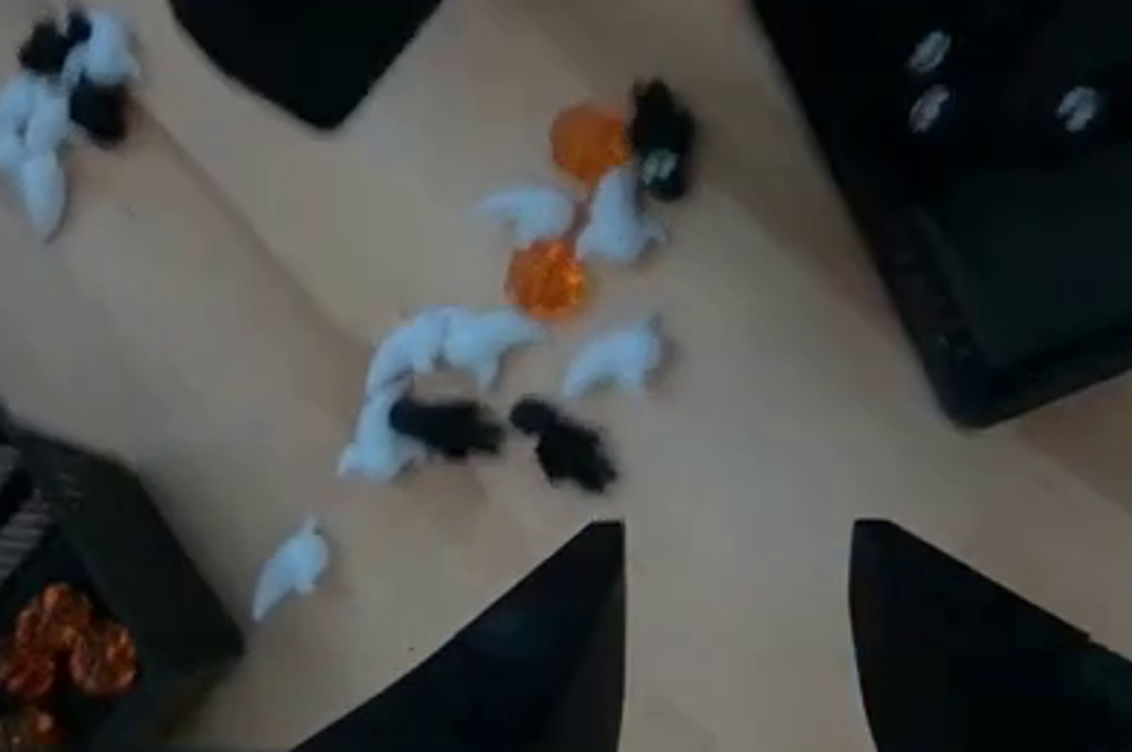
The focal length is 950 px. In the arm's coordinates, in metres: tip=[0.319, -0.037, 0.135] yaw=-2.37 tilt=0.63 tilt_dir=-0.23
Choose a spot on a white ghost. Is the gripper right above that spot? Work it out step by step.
White ghost: pixel (623, 354)
Spot straight below the gripper: (897, 546)
Error right in the image ≈ -0.071 m
Error up in the image ≈ 0.053 m
Image right, in the arm's axes = (cos(yaw), sin(yaw)) = (cos(-2.37), sin(-2.37)) = (-0.717, -0.697)
Image up, in the arm's axes = (-sin(yaw), cos(yaw)) = (0.697, -0.717)
Move = error right × image right + error up × image up = -0.071 × (-0.717, -0.697) + 0.053 × (0.697, -0.717) = (0.088, 0.011) m
New position = tip + move = (0.319, -0.037) + (0.088, 0.011) = (0.407, -0.026) m
Length of the move = √(0.088² + 0.011²) = 0.089 m
Lined up (within 0.02 m)? 0.089 ≥ 0.02, so no
